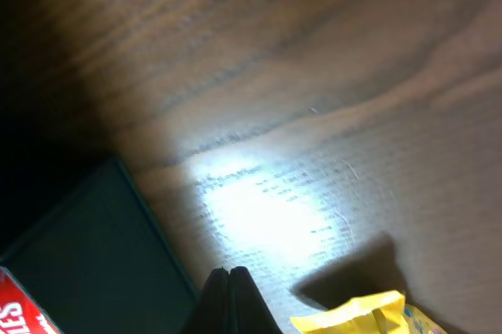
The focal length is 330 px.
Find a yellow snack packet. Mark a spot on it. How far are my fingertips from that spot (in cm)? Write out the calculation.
Where the fingertips would meet: at (224, 291), depth ~ 9.5 cm
Yellow snack packet: at (375, 325), depth ~ 16.9 cm
Forward = object depth - fingertip depth = 16.9 - 9.5 = 7.4 cm
Right of the fingertips ~ 7.9 cm
Down from the fingertips ~ 4.5 cm
Total distance = sqrt(forward**2 + right**2 + down**2) = sqrt(7.4**2 + 7.9**2 + 4.5**2) = 11.7 cm
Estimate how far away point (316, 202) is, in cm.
16.6
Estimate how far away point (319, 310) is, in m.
0.203
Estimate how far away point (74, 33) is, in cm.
14.5
